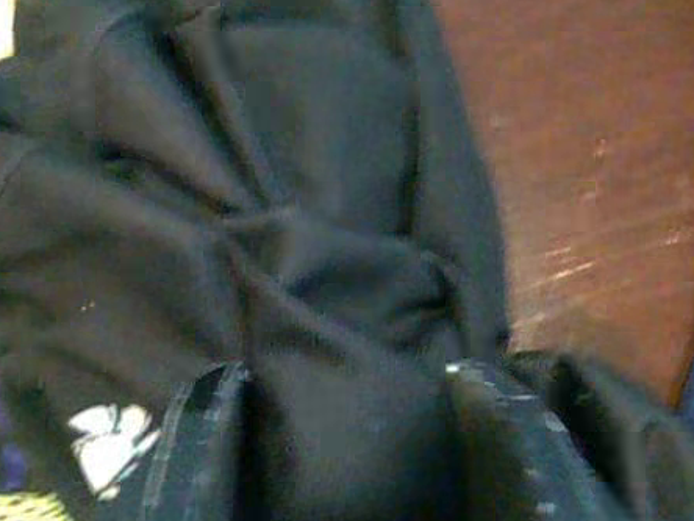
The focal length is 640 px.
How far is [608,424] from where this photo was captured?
0.284 feet

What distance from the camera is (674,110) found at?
24.5 cm

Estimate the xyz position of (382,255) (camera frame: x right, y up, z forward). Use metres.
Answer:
(0.006, 0.001, 0.125)

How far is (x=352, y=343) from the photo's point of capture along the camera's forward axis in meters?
0.109

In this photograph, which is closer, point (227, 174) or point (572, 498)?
point (572, 498)

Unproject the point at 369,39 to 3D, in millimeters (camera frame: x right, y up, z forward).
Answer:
(5, 52, 155)

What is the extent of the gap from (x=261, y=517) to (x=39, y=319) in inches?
2.82

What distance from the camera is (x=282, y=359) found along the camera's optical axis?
10.7 centimetres

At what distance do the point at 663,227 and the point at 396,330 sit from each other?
0.502ft

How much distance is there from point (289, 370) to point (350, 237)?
1.22 inches

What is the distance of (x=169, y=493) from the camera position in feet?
0.228

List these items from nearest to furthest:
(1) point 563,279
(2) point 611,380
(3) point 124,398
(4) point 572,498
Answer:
(4) point 572,498 < (2) point 611,380 < (3) point 124,398 < (1) point 563,279

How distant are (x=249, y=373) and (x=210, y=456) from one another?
0.097ft

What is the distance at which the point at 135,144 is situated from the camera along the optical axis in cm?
13.7

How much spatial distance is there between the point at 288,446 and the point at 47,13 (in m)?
0.132

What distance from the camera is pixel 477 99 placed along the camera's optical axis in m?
0.253

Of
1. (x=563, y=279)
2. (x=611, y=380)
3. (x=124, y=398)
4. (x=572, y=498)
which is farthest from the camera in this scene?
(x=563, y=279)

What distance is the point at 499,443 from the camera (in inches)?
3.30

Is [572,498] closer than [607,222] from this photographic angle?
Yes

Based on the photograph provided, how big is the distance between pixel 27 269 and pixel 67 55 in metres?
0.052

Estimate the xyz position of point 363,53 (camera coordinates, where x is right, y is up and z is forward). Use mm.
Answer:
(3, 47, 151)

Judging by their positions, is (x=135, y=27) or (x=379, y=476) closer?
(x=379, y=476)

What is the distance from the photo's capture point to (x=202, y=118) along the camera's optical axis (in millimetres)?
141
